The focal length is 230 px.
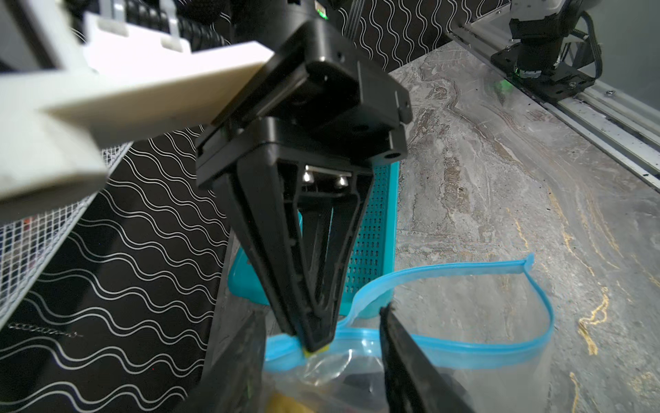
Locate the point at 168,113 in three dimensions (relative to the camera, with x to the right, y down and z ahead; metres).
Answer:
(-0.051, -0.024, 0.076)

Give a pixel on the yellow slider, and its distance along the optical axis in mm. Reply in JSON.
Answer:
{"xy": [309, 354], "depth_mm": 99}

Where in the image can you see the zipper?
[464,352]

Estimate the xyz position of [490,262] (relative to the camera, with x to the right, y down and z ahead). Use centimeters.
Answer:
(23.5, 9.1, 32.5)

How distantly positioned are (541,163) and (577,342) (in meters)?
0.24

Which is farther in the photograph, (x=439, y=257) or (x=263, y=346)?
(x=439, y=257)

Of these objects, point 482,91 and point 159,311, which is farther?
point 482,91

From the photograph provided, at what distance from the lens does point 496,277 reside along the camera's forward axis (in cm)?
31.3

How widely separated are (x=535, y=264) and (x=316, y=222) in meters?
0.34

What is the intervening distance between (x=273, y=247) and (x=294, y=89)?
0.174 ft

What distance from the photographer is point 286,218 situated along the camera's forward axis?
8.3 centimetres

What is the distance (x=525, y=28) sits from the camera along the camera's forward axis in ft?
1.28

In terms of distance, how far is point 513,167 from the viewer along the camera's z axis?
15.24 inches

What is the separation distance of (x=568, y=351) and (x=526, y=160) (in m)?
0.26

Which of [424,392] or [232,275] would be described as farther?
[232,275]

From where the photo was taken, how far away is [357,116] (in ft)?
0.26

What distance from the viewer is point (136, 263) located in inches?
16.02

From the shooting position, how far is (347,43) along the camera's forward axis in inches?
2.83

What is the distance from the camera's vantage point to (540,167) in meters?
0.37
